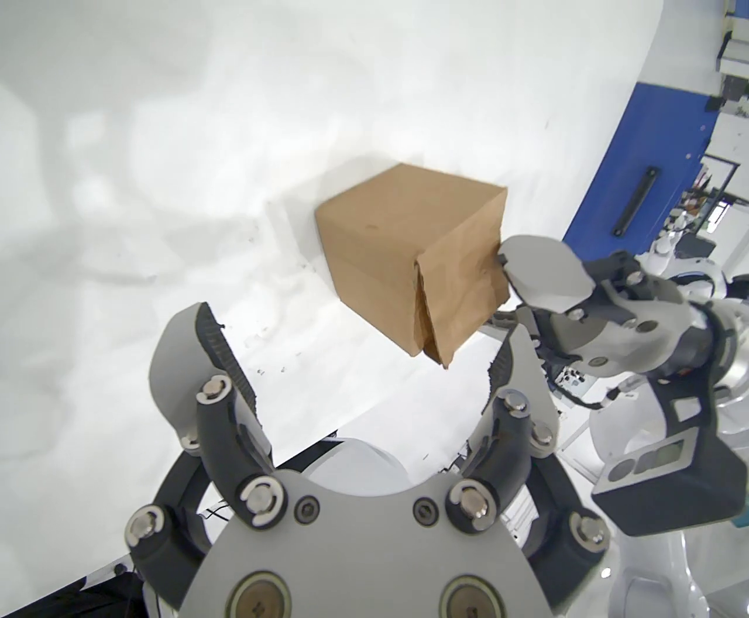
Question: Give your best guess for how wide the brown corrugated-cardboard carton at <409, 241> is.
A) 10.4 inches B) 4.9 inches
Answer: B)

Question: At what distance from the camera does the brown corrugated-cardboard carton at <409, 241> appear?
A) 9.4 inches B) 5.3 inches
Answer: B)

